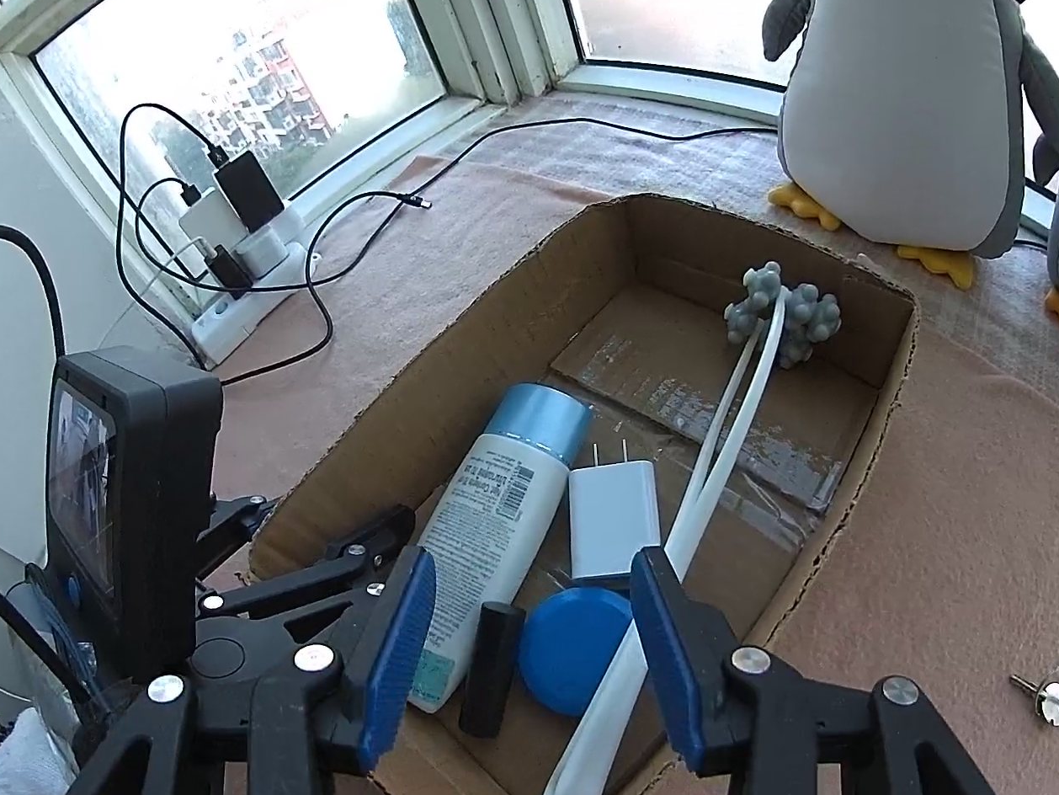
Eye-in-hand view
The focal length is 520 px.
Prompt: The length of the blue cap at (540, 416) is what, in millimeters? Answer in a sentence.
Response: The estimate for the length of the blue cap at (540, 416) is 39 mm.

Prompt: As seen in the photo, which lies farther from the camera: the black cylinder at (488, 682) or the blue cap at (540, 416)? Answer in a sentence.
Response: Of the black cylinder at (488, 682) and the blue cap at (540, 416), the more remote from the camera is the blue cap.

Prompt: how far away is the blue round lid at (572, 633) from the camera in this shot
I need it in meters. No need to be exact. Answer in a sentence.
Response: Along the camera's viewing axis, the blue round lid at (572, 633) is 0.18 m out.

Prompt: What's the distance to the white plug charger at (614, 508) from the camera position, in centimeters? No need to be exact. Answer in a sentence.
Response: From the viewpoint of this photo, the white plug charger at (614, 508) is 20 cm away.

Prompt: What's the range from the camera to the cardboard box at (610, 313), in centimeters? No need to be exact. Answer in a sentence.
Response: Measured from the camera, the cardboard box at (610, 313) is 28 cm away.

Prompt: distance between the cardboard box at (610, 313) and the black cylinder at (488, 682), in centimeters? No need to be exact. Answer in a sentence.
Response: Taking depth into account, the cardboard box at (610, 313) and the black cylinder at (488, 682) are 20 cm apart.

